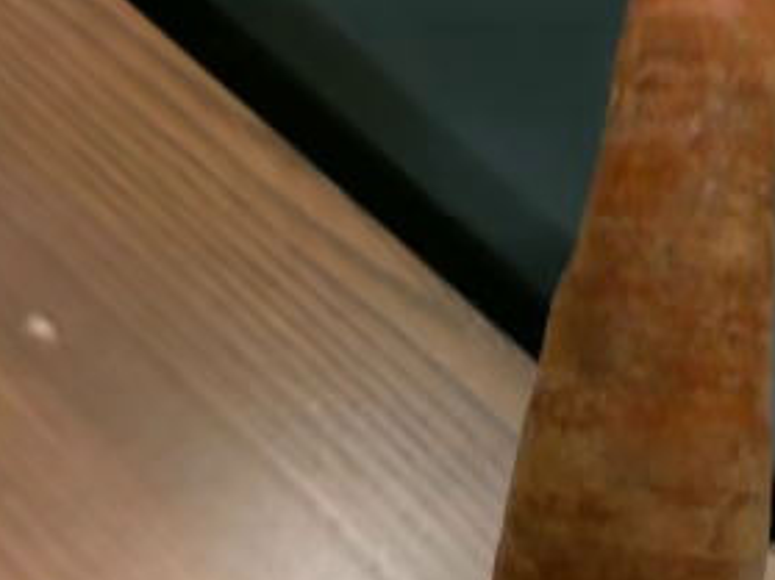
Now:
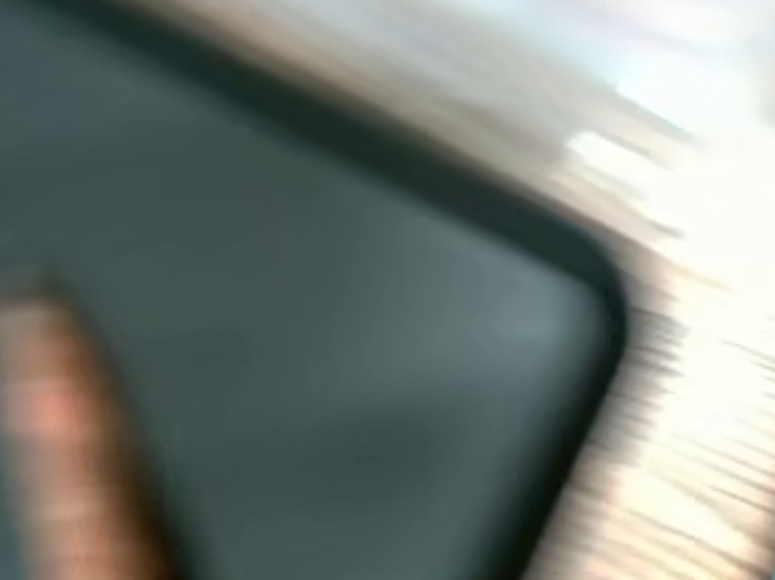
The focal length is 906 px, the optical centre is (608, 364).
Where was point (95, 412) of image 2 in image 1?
hidden
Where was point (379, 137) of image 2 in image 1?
out of view
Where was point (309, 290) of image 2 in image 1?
out of view
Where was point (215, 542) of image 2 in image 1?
hidden
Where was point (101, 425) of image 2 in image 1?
hidden
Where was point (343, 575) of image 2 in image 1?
out of view
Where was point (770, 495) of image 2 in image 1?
out of view
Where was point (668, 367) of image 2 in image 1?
out of view
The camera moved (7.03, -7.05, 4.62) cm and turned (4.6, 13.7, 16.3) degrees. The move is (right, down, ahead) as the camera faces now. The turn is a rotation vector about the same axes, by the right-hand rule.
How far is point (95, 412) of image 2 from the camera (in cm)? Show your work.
Same point in image 1: hidden, so can't triangulate
Depth ≈ 22.6 cm
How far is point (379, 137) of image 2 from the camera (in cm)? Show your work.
Same point in image 1: out of view, so can't triangulate
Depth ≈ 23.9 cm
